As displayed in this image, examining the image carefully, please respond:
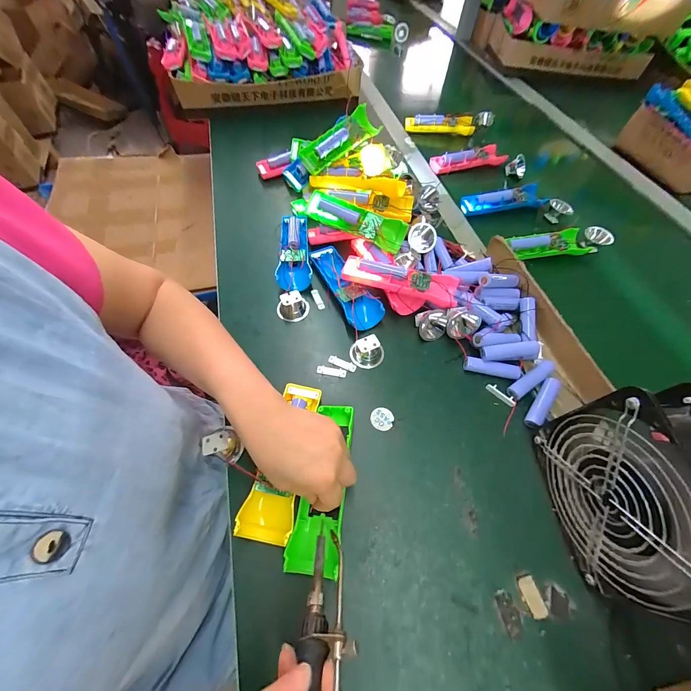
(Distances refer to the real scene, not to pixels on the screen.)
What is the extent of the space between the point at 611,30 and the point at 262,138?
90.3cm

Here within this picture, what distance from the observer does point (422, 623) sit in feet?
0.87

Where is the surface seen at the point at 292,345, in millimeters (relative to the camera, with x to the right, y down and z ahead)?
(-72, 0, 409)

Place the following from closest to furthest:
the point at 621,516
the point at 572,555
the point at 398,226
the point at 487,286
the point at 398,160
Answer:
the point at 621,516
the point at 572,555
the point at 487,286
the point at 398,226
the point at 398,160

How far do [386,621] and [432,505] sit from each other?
105mm

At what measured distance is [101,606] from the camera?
16.9 cm

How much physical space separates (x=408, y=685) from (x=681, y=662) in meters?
0.23

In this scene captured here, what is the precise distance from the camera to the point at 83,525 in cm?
17.0

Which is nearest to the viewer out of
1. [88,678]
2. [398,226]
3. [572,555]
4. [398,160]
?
[88,678]

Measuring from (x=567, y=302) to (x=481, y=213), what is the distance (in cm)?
22.0

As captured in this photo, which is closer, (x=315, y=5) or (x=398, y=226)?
(x=398, y=226)

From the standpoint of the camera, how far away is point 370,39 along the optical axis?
3.612ft

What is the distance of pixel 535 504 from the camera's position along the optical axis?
12.36 inches

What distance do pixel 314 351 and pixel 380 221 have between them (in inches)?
8.72

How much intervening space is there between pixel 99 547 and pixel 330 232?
43.7 centimetres

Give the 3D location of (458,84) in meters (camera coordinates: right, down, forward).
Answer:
(0.372, -0.861, 1.007)

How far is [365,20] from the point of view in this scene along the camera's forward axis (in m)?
1.09

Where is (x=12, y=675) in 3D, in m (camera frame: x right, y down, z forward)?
(-0.150, 0.148, 0.137)

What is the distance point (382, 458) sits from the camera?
1.096ft

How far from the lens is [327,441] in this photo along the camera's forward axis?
0.842ft

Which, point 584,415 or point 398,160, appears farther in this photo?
point 398,160

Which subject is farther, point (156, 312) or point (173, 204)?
point (173, 204)

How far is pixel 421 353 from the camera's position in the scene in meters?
0.41
